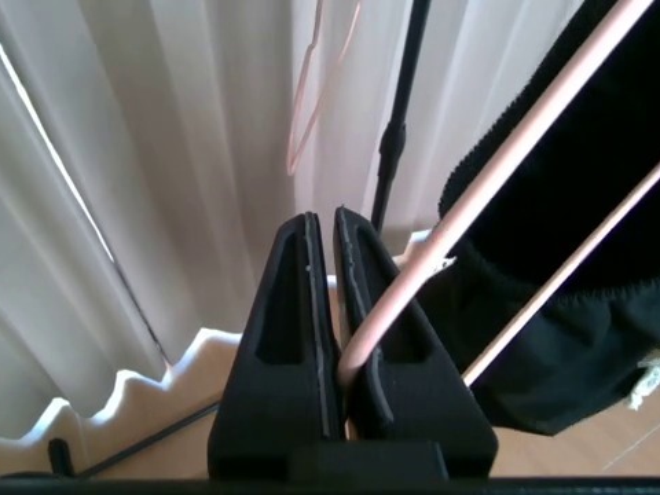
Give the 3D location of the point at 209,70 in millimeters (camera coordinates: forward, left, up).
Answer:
(680, 187, 275)

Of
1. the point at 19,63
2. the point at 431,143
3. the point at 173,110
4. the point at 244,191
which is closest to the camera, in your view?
the point at 19,63

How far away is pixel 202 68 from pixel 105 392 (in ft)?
3.029

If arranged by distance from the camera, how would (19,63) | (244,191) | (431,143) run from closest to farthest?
(19,63), (244,191), (431,143)

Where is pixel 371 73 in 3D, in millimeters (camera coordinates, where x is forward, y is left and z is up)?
(856, -79, 330)

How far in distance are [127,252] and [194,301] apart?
27.8 cm

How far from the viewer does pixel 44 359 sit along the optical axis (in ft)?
2.965

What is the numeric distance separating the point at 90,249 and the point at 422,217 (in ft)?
3.114

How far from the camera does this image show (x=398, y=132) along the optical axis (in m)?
0.659

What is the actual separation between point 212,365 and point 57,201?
73.6 centimetres

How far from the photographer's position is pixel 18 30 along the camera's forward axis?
51.8cm

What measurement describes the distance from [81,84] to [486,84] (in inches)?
35.74

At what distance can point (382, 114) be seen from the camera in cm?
95.6

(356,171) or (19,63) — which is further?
(356,171)

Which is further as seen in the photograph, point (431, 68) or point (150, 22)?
point (431, 68)

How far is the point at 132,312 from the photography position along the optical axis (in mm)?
992

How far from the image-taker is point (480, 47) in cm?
100.6

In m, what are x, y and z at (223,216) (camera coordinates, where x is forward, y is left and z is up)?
(0.933, 0.225, 0.065)

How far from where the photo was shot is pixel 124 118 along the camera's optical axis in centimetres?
67.1

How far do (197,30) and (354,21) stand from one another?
251 mm

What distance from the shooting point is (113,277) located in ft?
2.924

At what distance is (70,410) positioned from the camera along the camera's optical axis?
1173 mm

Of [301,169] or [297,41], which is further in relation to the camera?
[301,169]
